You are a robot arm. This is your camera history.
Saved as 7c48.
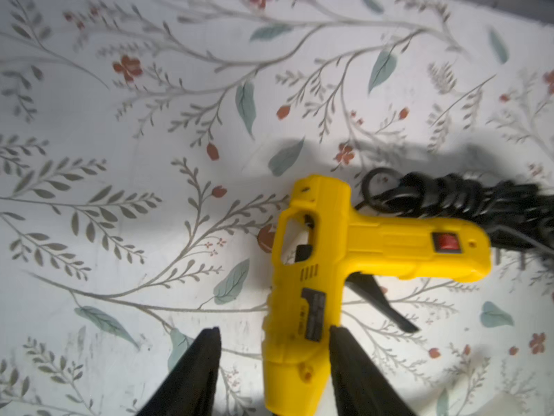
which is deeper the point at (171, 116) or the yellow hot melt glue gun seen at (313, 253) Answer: The point at (171, 116).
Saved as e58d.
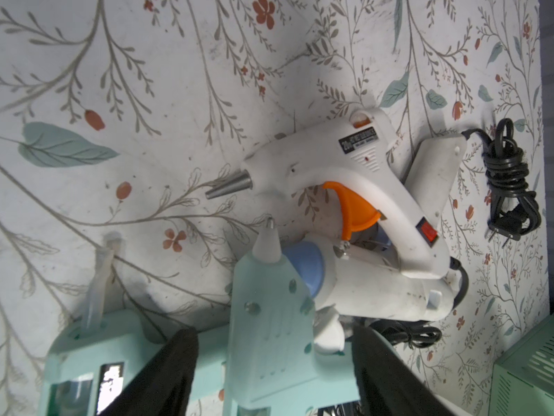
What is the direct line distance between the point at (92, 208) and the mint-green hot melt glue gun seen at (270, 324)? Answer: Approx. 3.7 inches.
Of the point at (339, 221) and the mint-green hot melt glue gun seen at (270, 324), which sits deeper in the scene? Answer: The point at (339, 221).
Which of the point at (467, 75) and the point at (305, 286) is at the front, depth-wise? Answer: The point at (305, 286).
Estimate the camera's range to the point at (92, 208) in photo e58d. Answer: Approx. 4.2 inches.
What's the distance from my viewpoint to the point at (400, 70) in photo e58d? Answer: Approx. 7.3 inches.
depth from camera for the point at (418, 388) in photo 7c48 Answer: Approx. 6.7 inches.
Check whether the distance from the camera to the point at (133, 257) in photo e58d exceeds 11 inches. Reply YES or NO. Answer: NO.
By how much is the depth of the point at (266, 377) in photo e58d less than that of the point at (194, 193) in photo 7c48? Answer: 1.7 inches.
